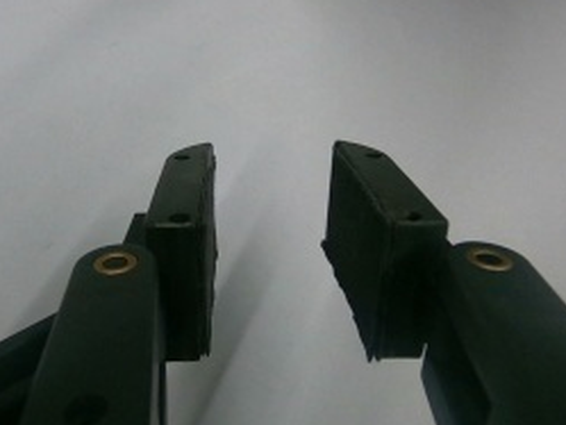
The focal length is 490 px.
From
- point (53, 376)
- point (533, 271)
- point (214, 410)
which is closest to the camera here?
point (53, 376)

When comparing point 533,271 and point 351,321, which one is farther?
point 351,321

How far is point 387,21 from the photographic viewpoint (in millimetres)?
205

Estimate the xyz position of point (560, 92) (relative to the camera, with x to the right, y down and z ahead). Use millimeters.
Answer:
(116, -51, 216)

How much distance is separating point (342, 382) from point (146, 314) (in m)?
0.079

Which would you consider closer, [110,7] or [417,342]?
[417,342]

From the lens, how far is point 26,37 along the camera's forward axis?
5.90 inches

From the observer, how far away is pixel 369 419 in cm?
12.6

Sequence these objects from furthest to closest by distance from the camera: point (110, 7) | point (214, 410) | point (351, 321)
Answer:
point (110, 7) → point (351, 321) → point (214, 410)

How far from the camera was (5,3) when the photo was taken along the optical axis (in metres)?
0.154

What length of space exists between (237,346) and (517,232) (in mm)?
104

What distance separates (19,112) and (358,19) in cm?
13.3

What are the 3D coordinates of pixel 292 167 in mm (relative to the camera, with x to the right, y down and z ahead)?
(2, -14, 157)

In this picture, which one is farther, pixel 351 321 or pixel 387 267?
pixel 351 321

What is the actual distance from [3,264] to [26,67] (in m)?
0.066

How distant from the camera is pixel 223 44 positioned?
0.173 metres

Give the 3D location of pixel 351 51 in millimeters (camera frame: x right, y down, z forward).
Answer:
(26, -62, 190)

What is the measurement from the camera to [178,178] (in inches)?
3.67

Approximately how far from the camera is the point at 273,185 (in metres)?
0.151

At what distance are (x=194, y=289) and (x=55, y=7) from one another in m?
0.130

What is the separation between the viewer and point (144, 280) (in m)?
0.070

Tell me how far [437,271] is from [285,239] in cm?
6.8

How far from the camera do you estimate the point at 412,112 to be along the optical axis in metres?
0.184
